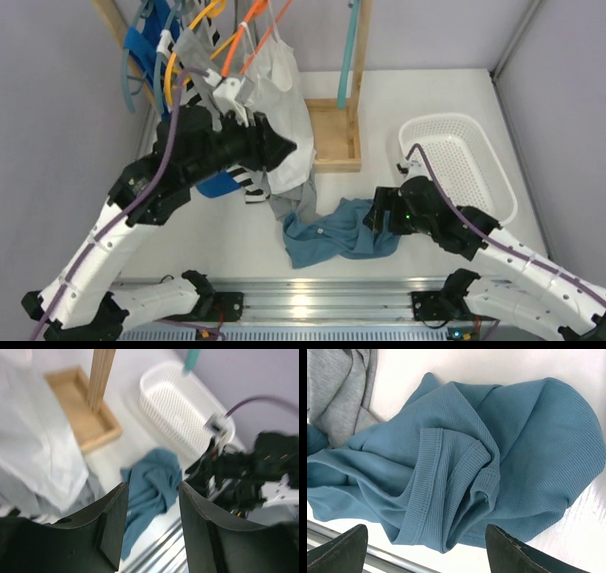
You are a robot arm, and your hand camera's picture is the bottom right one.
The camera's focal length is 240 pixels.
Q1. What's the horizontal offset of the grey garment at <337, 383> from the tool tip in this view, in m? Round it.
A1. 0.10 meters to the left

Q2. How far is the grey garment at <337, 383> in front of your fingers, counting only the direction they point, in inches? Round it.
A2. 7 inches

